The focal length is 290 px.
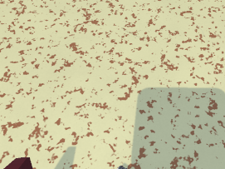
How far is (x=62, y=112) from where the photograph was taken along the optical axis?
0.137m

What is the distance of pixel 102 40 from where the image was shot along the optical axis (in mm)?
162

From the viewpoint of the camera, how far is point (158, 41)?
0.157 meters

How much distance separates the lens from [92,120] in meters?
0.133

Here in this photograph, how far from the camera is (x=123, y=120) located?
0.130 metres

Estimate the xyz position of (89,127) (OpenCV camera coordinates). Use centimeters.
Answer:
(-1.0, 1.8, 13.1)

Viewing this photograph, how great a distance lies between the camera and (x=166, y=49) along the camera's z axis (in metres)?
0.153

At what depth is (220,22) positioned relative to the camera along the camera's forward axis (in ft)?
0.527

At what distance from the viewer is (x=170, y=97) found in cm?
13.4

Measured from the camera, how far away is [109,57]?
154mm
